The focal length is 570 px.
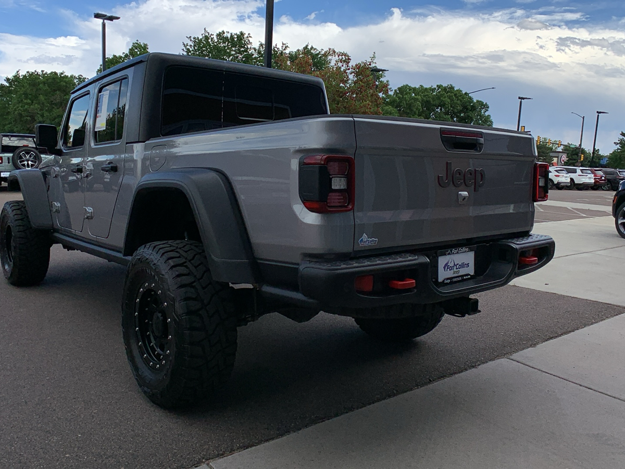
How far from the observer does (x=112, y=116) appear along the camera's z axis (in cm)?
418

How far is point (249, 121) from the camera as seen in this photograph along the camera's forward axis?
4.36 metres

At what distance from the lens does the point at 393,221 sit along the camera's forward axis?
2783mm

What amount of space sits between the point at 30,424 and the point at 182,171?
1532 mm

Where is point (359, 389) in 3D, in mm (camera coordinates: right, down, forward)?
(287, 944, 3489)

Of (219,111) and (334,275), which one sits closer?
(334,275)

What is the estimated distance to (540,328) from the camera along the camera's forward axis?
489 cm

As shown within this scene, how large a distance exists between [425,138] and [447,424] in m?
1.51

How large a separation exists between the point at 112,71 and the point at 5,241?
8.96 ft

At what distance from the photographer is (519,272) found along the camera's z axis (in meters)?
3.38

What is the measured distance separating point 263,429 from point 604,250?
26.2 ft

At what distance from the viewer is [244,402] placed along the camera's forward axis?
323 centimetres

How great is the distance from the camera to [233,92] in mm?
4247

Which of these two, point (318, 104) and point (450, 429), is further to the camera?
point (318, 104)

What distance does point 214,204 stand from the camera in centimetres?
289

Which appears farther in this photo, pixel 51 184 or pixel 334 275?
pixel 51 184

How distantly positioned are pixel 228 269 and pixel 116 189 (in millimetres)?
1530

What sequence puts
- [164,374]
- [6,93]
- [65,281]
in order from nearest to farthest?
[164,374] → [65,281] → [6,93]

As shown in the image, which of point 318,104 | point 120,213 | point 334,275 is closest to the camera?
point 334,275

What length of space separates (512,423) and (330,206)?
161 centimetres

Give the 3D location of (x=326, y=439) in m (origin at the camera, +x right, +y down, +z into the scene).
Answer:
(0.07, 1.02, 2.83)

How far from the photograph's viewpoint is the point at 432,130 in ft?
9.62

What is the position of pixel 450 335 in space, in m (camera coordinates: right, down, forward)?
(1.12, 0.81, 4.64)
